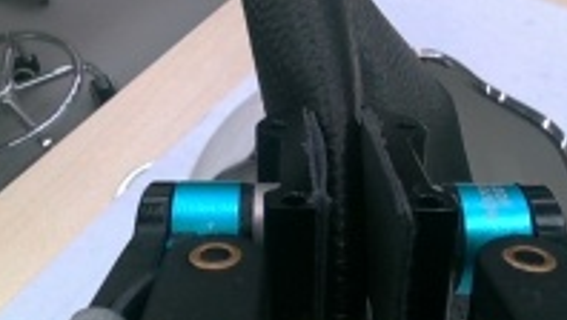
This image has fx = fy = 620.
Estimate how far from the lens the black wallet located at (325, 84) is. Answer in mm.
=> Close to 122 millimetres.
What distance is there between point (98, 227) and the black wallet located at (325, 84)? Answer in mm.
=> roughly 211 millimetres
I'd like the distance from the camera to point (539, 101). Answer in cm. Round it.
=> Depth: 33 centimetres.
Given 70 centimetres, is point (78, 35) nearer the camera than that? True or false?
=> False.
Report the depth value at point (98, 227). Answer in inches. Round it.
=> Estimated at 12 inches.
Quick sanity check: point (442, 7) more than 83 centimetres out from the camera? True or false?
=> False.
